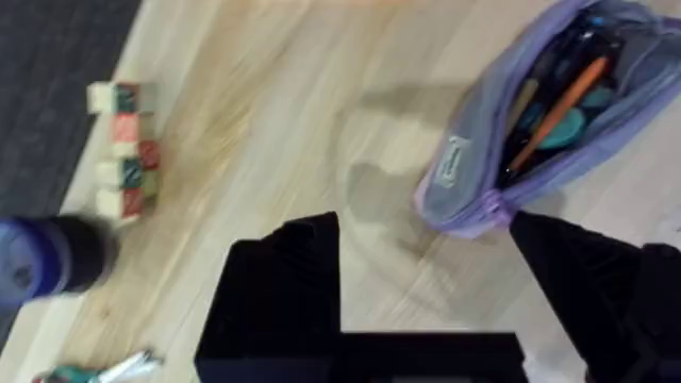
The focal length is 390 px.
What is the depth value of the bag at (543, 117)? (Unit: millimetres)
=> approx. 305 mm
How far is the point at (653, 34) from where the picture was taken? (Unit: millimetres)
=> approx. 267 mm
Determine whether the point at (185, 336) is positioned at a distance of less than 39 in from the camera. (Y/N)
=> Y
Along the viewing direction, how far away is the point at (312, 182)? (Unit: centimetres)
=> approx. 40.7 cm
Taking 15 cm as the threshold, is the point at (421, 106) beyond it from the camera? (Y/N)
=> Y
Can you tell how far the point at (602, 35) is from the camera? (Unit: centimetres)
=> approx. 29.2 cm
